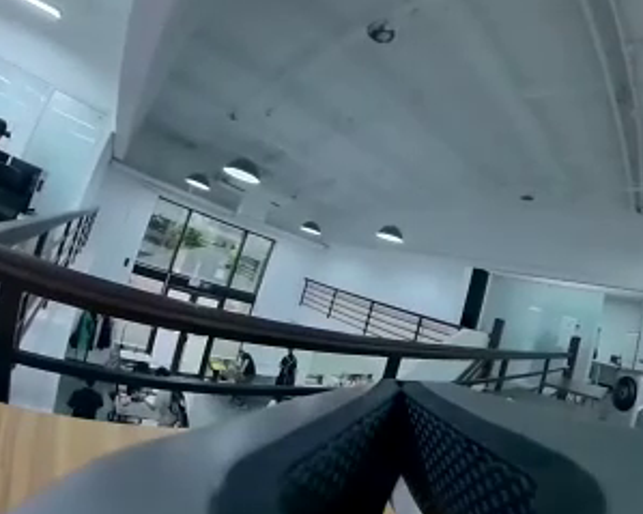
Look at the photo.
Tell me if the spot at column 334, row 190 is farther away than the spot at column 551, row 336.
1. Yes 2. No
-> 1.
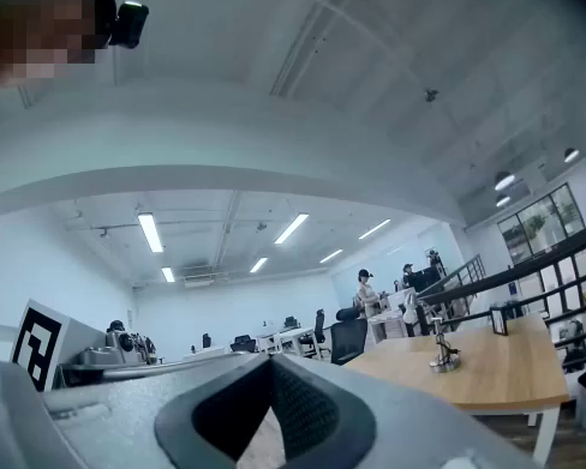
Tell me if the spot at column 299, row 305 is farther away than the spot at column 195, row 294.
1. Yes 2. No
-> 1.
